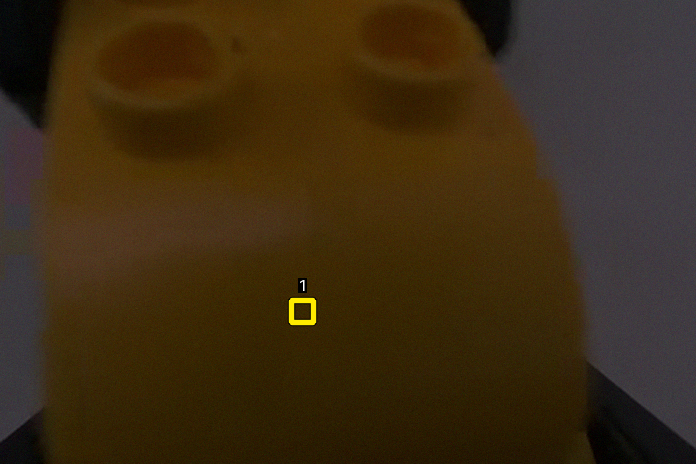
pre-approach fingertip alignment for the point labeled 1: Left 0.2 cm / up 4.9 cm
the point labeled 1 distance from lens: 3.6 cm
